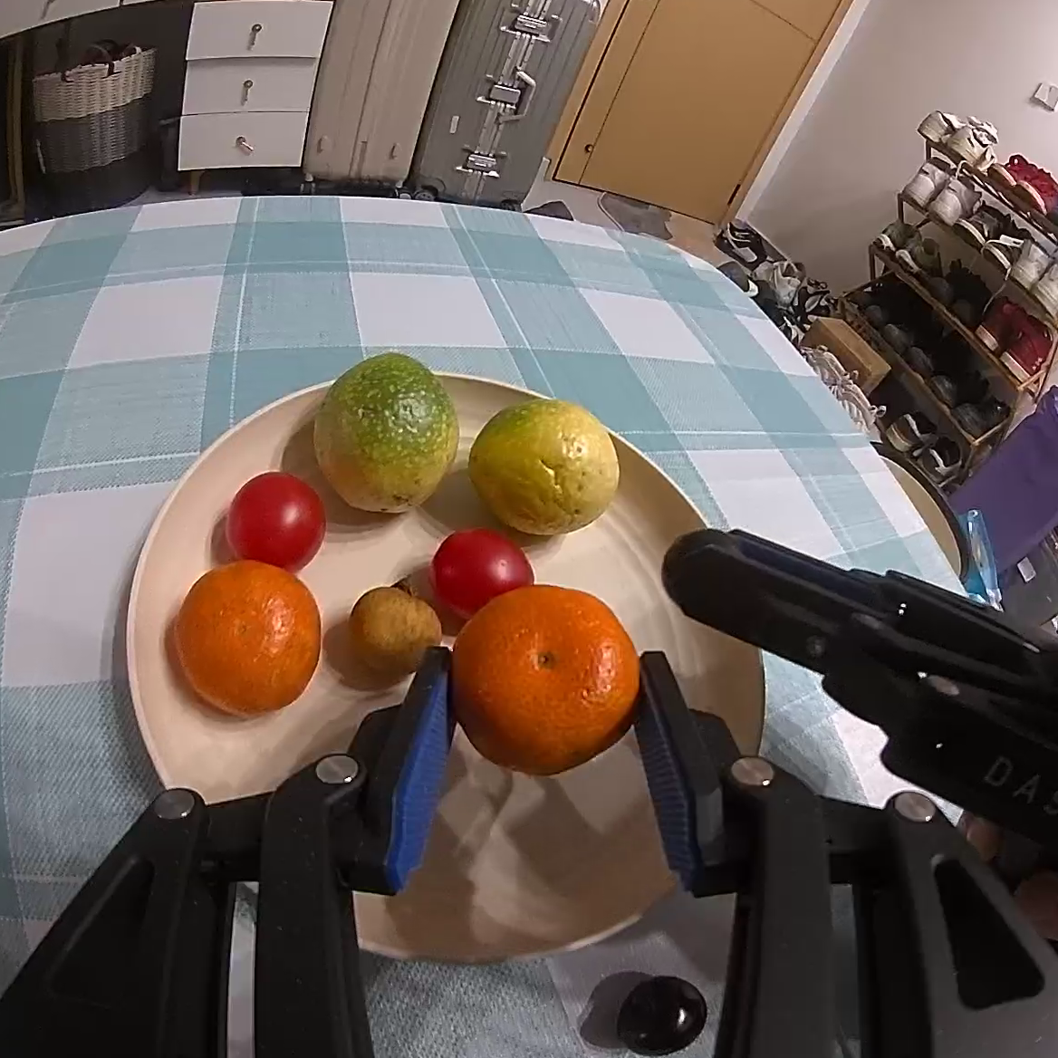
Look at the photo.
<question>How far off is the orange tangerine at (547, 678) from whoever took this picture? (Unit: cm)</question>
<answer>~10.3 centimeters.</answer>
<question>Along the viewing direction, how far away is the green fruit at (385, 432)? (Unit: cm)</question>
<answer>~16.0 centimeters.</answer>
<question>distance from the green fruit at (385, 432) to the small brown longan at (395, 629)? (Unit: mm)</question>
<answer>~58 millimeters.</answer>
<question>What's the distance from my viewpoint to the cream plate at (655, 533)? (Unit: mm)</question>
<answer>~217 millimeters.</answer>
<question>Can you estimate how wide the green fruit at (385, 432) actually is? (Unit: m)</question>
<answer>~0.049 meters.</answer>
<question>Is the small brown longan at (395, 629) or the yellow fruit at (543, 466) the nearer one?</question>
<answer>The small brown longan.</answer>
